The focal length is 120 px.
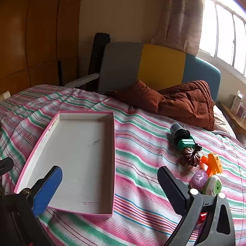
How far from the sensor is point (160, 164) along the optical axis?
262 mm

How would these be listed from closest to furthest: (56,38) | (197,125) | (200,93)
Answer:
1. (197,125)
2. (200,93)
3. (56,38)

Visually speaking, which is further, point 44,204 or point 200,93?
point 200,93

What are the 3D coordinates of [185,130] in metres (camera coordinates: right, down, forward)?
(0.195, 0.020, 0.325)

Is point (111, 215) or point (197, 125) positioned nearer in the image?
point (111, 215)

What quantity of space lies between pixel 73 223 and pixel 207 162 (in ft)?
1.18

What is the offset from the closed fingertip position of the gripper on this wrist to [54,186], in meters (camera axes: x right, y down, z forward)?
(-0.046, 0.009, -0.047)

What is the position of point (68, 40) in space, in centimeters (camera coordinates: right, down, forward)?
(-61.0, -101.6, 101.3)

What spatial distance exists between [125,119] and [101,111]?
93 millimetres

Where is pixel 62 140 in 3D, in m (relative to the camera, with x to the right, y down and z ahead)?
(-0.165, 0.045, 0.283)

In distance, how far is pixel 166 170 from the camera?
0.09m

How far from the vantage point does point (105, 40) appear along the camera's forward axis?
1.02 metres

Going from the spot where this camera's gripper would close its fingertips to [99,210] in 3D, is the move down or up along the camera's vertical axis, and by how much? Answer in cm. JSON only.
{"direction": "down", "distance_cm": 10.4}

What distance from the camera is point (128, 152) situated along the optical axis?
0.28 m

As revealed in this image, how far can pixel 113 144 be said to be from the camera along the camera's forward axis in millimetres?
260

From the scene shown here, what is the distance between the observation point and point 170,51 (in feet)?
2.62

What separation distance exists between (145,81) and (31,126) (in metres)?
0.89

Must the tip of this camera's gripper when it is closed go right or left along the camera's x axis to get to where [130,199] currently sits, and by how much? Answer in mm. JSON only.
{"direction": "right", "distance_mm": 31}

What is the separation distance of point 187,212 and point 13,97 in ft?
3.20

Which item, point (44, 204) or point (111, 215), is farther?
point (111, 215)

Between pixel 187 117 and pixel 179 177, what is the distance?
0.926ft

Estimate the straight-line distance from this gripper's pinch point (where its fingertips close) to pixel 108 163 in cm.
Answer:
12.8

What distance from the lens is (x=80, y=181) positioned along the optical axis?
198 mm

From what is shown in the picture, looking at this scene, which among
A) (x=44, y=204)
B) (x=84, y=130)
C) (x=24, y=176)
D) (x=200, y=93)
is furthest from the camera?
(x=200, y=93)

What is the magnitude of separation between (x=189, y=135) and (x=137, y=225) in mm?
288

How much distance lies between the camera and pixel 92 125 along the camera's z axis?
0.35 meters

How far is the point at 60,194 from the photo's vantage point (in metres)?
0.17
